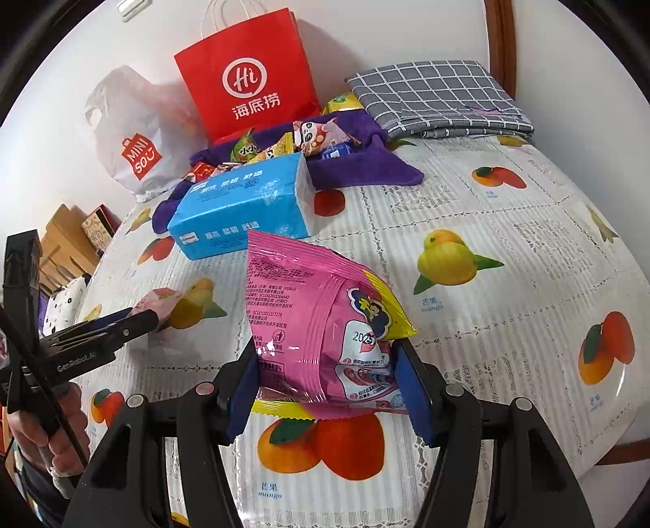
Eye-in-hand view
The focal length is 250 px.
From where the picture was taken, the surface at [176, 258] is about 28.4 cm away.
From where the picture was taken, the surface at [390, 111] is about 33.8 cm away.
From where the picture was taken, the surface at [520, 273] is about 17.0 cm away.
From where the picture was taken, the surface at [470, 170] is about 26.8 cm away.
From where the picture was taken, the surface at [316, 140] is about 32.8 cm away.
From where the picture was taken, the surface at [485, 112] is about 32.5 cm away.
